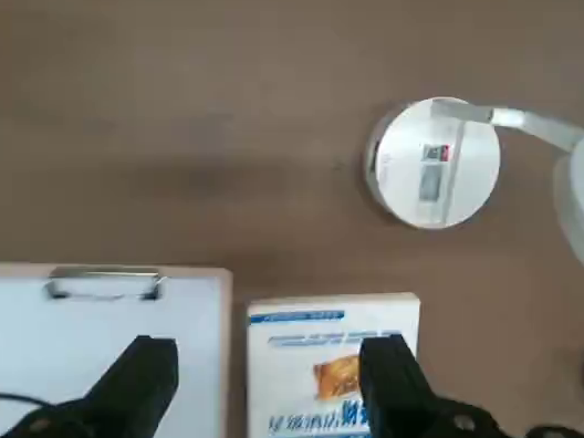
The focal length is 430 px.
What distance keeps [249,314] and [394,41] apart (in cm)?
28.5

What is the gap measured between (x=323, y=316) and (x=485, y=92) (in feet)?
0.87

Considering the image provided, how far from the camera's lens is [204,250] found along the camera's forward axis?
15.72 inches

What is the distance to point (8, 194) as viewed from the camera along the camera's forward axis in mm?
366

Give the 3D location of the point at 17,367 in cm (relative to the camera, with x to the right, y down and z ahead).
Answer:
(-24.9, 13.5, 39.1)

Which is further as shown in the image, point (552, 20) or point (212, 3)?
point (552, 20)

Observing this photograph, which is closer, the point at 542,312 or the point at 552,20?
the point at 552,20

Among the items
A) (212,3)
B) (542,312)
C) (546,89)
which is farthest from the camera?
(542,312)

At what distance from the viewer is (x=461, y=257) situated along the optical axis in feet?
1.44

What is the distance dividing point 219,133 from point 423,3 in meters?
0.22

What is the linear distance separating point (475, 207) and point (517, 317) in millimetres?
161

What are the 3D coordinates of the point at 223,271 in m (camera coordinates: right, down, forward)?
(-0.063, 0.049, 0.402)

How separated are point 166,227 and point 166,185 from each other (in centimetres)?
3.9

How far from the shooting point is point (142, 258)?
1.290 ft

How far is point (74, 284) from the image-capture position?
0.38m

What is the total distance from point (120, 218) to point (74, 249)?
49mm

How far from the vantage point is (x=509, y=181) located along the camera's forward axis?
1.399 feet

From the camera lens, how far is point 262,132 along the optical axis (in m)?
0.38

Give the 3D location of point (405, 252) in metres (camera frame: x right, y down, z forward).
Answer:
(0.113, 0.034, 0.427)

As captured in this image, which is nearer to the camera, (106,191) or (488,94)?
(106,191)

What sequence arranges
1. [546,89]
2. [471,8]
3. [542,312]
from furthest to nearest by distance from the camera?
1. [542,312]
2. [546,89]
3. [471,8]

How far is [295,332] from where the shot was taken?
41.4cm

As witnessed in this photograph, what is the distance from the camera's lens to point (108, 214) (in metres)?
0.38
